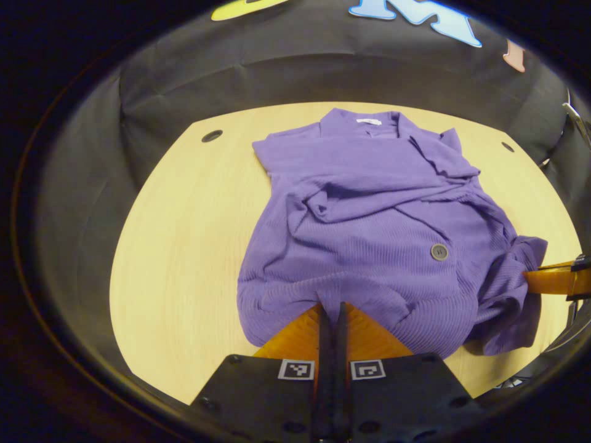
Say which is nearer to the lens: the spot at x=407, y=262 or the spot at x=369, y=152. Reply in plain English.
=> The spot at x=407, y=262 sits closer.
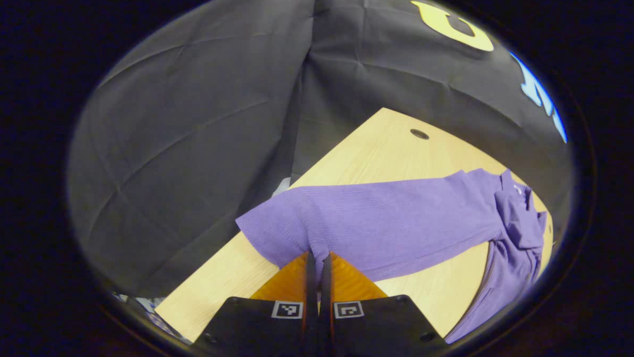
Say which is nearer to the lens: the spot at x=395, y=220 or the spot at x=216, y=85. Reply in plain English.
=> The spot at x=395, y=220 sits closer.
